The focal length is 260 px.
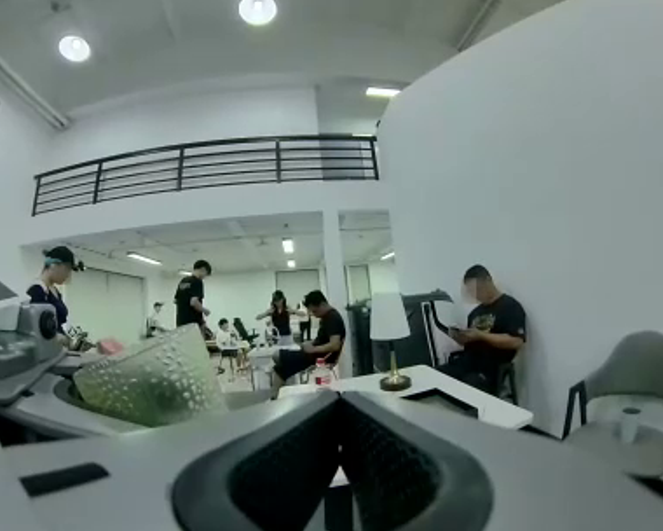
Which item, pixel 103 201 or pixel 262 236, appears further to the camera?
pixel 262 236

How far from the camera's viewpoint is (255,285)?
694.2 centimetres

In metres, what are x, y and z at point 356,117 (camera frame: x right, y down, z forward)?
(0.563, -3.359, 5.548)

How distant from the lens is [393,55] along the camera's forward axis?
4.21 metres

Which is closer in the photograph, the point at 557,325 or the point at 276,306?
the point at 557,325

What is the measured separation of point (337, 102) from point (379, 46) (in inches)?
59.99

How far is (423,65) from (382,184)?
2929 mm

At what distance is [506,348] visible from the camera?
1374mm

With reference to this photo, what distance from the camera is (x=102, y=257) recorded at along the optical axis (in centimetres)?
492.7

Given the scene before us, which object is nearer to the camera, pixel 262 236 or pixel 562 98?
pixel 562 98

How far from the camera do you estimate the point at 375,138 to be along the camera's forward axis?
4.08 meters

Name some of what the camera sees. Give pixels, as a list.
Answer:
- cup (145,381)

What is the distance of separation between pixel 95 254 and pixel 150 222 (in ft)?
9.35

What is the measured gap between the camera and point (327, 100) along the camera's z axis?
5231 mm

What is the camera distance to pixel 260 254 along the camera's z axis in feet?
19.65

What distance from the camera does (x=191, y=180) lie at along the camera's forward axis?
3.68 metres

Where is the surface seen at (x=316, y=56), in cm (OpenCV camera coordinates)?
(-28.1, -370.7, 399.2)

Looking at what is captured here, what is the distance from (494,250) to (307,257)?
5085 mm
